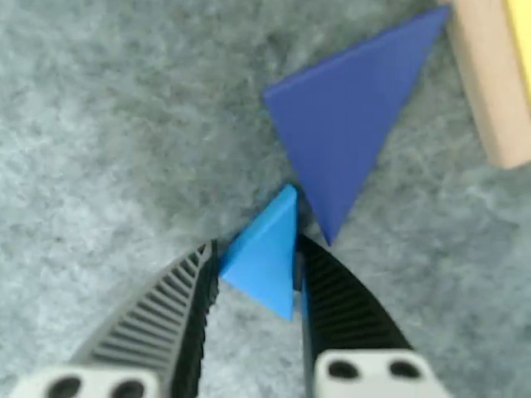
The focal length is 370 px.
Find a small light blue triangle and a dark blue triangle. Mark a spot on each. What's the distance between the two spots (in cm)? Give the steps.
Small light blue triangle: pixel (265, 258), depth ≈ 11.4 cm
Dark blue triangle: pixel (348, 124), depth ≈ 9.9 cm
Offset across the image ≈ 4.3 cm
Depth offset = 11.4 - 9.9 = 1.5 cm
Distance = √(offset across the image² + depth offset²) = √(4.3² + 1.5²) = 4.6 cm
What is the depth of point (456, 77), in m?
0.098
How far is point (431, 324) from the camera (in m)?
0.126
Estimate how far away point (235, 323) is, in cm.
13.2
